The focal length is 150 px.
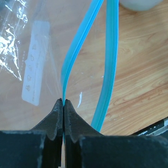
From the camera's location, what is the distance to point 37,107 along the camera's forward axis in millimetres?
289

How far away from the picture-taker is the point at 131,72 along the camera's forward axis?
351mm

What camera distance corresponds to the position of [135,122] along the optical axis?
13.45 inches

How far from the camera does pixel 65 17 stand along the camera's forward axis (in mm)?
323

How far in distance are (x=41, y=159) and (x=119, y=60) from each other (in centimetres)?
33.5

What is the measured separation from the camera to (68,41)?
319 millimetres

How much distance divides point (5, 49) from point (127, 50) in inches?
10.25

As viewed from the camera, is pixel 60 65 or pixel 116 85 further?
pixel 116 85

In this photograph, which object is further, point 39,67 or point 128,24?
point 128,24

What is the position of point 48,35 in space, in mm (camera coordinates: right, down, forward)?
(-73, -100, 308)

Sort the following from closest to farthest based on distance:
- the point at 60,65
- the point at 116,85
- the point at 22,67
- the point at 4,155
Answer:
the point at 4,155 → the point at 22,67 → the point at 60,65 → the point at 116,85

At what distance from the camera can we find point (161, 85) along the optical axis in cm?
36.8

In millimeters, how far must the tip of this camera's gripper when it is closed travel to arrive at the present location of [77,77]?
172

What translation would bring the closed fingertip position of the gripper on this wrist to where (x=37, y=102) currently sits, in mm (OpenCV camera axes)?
(-72, 18, 141)

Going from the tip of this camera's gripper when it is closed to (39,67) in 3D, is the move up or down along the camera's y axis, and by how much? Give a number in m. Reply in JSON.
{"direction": "up", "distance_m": 0.053}

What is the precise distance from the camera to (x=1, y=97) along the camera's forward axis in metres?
0.271

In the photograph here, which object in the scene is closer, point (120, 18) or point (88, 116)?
point (88, 116)

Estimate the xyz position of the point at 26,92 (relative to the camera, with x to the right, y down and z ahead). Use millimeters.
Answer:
(-113, 16, 285)

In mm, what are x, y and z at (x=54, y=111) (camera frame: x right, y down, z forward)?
(-22, 20, 107)

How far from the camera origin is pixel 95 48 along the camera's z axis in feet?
1.096

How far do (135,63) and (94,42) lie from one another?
0.343ft

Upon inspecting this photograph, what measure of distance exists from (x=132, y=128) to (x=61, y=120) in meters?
0.279

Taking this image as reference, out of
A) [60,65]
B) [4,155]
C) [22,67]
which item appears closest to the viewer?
[4,155]

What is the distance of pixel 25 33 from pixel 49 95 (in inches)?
5.21

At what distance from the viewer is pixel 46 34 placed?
30.7 cm

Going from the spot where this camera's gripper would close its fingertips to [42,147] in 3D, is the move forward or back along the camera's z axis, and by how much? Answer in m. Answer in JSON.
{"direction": "back", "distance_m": 0.117}

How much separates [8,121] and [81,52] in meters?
0.202
